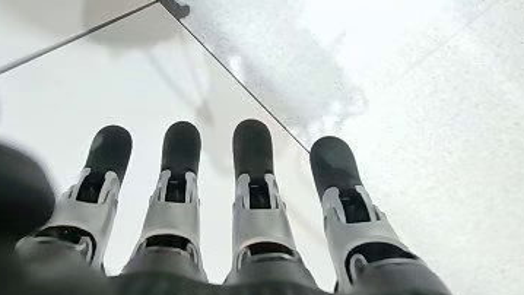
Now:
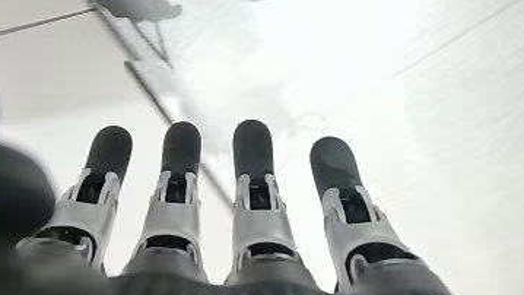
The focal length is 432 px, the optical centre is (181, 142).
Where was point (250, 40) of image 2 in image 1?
[309, 9]
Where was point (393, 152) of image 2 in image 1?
[471, 103]
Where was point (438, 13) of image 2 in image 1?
out of view
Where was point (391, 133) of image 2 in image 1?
[467, 83]
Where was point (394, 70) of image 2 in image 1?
[464, 18]
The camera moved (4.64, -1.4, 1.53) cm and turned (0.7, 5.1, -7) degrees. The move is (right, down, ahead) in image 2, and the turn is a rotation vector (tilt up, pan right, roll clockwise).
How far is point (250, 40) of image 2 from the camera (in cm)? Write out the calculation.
Same point in image 1: (309, 9)
Lens distortion: small
With the camera's turn undone = (309, 9) rotated by (-0.7, -5.1, 7) degrees = (282, 32)
Disparity in x = 282 - 250 = 32 px
Pixels from centre = 282 - 181 = 101 px
Depth = (focal length * move right - pixels from centre * move ahead) / disparity = (432 * 4.64 - 101 * 1.53) / 32 = (2004.48 - 154.53) / 32 = 1849.95 / 32 = 57.8 cm
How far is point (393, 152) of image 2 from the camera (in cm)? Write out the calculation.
Same point in image 1: (471, 103)
Lens distortion: small
With the camera's turn undone = (471, 103) rotated by (-0.7, -5.1, 7) degrees = (420, 142)
Disparity in x = 420 - 393 = 27 px
Pixels from centre = 420 - 181 = 239 px
Depth = (focal length * move right - pixels from centre * move ahead) / disparity = (432 * 4.64 - 239 * 1.53) / 27 = (2004.48 - 365.67) / 27 = 1638.81 / 27 = 60.7 cm
